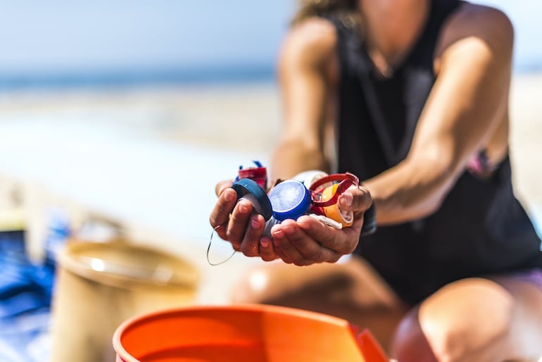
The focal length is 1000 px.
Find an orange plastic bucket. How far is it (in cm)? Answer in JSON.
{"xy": [241, 336], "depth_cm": 106.4}
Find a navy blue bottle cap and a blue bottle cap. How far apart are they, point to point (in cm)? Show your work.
Navy blue bottle cap: pixel (254, 196), depth ≈ 82.8 cm
Blue bottle cap: pixel (289, 200), depth ≈ 85.3 cm
Difference across the image ≈ 3.0 cm
Depth difference = 85.3 - 82.8 = 2.5 cm
Distance = √(difference across the image² + depth difference²) = √(3.0² + 2.5²) = 3.9 cm
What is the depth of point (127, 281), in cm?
123.1
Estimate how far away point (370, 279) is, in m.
1.318
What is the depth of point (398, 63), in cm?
128.7
